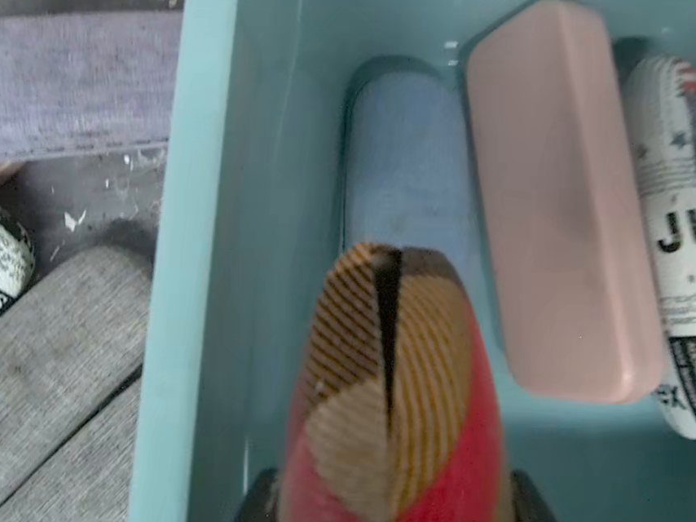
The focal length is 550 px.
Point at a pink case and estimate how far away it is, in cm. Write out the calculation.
Pixel: (554, 167)
Edges: (485, 218), (636, 191)
Size in pixels = √((636 − 485)² + (218 − 191)²) = 153 px
Actual size ≈ 6.7 cm
Depth = focal length × actual size / size in pixels = 550 × 6.7 / 153 = 24.1 cm
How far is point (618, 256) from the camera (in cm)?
21.1
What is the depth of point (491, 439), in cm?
7.4
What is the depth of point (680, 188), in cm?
22.7
